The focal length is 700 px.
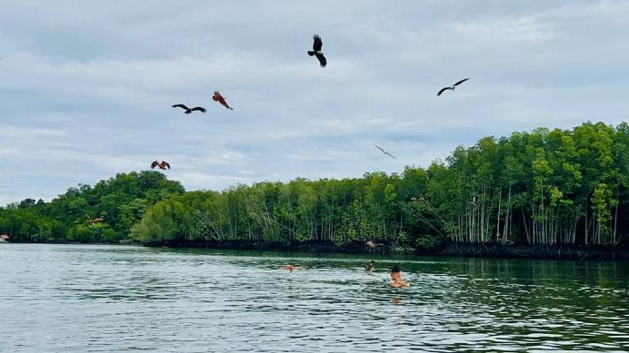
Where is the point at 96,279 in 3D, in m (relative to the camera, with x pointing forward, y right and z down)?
(47.96, -15.04, 7.16)

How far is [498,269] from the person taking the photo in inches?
2628

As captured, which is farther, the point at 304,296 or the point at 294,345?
the point at 304,296

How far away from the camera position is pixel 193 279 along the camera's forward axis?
160ft

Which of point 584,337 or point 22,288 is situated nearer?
point 584,337

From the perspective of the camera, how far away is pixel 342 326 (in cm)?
2455

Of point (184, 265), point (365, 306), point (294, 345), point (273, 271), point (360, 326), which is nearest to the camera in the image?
point (294, 345)

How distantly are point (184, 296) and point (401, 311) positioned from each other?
1229 cm

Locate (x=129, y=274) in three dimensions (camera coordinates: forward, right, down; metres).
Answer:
(55.02, -14.65, 7.78)

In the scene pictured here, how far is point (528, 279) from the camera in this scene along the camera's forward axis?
52810mm

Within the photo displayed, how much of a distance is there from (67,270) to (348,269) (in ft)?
84.4

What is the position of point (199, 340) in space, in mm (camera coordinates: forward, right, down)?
(21356, -3535, 5059)

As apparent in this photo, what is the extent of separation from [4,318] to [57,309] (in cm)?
304

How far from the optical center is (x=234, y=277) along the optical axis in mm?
52007

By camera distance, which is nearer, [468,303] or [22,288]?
[468,303]

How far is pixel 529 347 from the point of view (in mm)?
20407

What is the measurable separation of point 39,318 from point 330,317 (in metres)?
11.0

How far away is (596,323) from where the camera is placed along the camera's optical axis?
25.6 meters

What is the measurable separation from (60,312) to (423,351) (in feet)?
51.5

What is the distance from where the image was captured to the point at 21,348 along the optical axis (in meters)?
19.5

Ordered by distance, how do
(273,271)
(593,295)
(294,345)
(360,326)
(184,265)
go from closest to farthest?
(294,345) → (360,326) → (593,295) → (273,271) → (184,265)

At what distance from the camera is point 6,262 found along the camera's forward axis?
245 ft

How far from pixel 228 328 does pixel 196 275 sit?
102ft
